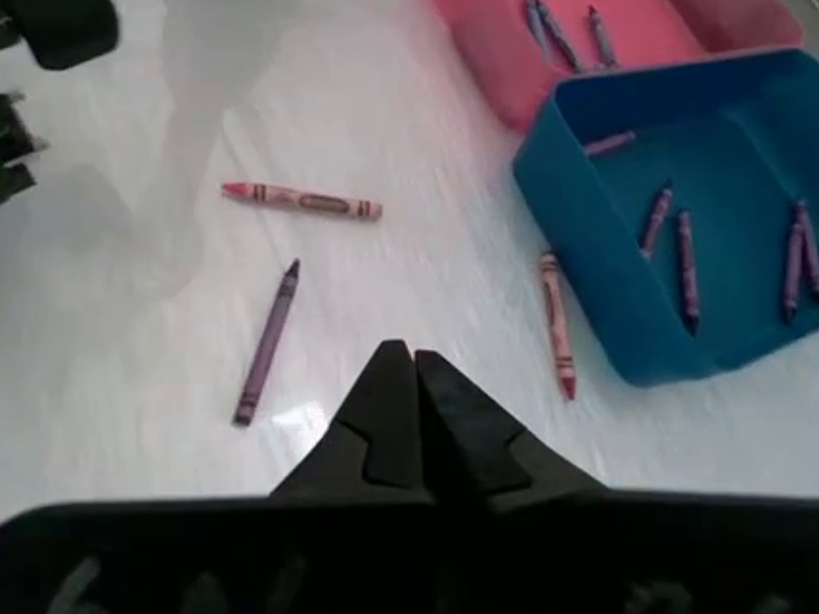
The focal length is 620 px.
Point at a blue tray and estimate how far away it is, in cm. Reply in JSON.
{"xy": [752, 134], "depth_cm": 48.9}
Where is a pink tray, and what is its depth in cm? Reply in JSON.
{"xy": [687, 4], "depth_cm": 53.2}
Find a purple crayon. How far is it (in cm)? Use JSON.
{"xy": [684, 215], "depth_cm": 42.6}
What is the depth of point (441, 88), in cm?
42.8
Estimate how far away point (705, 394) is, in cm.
38.4
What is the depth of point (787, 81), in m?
0.462
